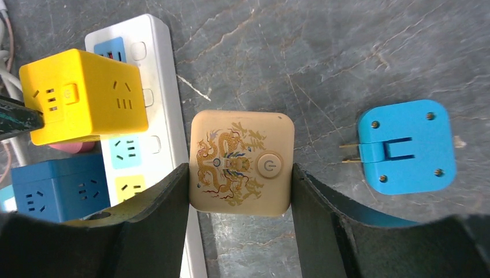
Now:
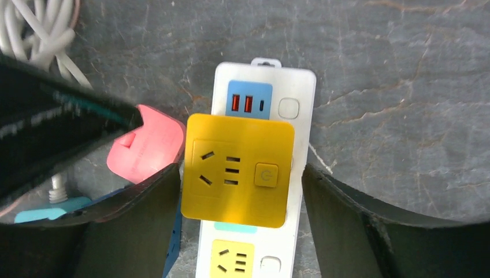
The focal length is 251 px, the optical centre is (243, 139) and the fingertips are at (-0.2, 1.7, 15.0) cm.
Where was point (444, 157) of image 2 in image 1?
[309, 50]
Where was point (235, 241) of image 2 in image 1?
[130, 176]
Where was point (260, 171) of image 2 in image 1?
[63, 92]
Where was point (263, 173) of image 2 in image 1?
[65, 93]
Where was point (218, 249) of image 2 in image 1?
[120, 185]
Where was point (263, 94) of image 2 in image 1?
[118, 47]
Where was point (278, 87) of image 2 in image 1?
[126, 36]
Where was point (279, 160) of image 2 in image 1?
[73, 79]
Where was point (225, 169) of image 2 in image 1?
[47, 100]
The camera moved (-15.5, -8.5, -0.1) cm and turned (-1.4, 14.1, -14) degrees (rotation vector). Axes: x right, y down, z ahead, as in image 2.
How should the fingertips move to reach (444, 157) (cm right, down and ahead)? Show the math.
Same point in image 1: (309, 50)
Lens distortion: small
Corrected for the turn = (309, 50) rotated by (1.4, -14.1, 14) degrees = (266, 58)
Shift in x = 266 - 444 = -178 px
Pixels from centre = 266 - 243 = 23 px
Depth = (focal length × move right - pixels from centre × move ahead) / shift = (251 × (-15.5) - 23 × (-0.1)) / (-178) = (-3890.5 - (-2.3)) / (-178) = -3888.2 / (-178) = 21.8 cm
Right of the camera ≈ 17.7 cm
Down from the camera ≈ 1.5 cm
From the fingertips = (right, down, depth) - fingertips = (17.7, 1.5, 21.8) - (-0.2, 1.7, 15.0) = (17.9, -0.2, 6.8) cm
Between the fingers? no
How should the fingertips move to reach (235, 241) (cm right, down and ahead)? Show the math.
Same point in image 1: (130, 176)
Lens distortion: small
Corrected for the turn = (130, 176) rotated by (1.4, -14.1, 14) degrees = (39, 134)
Shift in x = 39 - 235 = -196 px
Pixels from centre = 39 - 243 = -204 px
Depth = (focal length × move right - pixels from centre × move ahead) / shift = (251 × (-15.5) - (-204) × (-0.1)) / (-196) = (-3890.5 - 20.4) / (-196) = -3910.9 / (-196) = 20.0 cm
Right of the camera = (x - centre x) × depth / focal length = (235 - 243) × 20.0 / 251 = -0.6 cm
Down from the camera = (y - centre y) × depth / focal length = (241 - 139) × 20.0 / 251 = 8.1 cm
From the fingertips = (right, down, depth) - fingertips = (-0.6, 8.1, 20.0) - (-0.2, 1.7, 15.0) = (-0.4, 6.4, 5.0) cm
Between the fingers? no
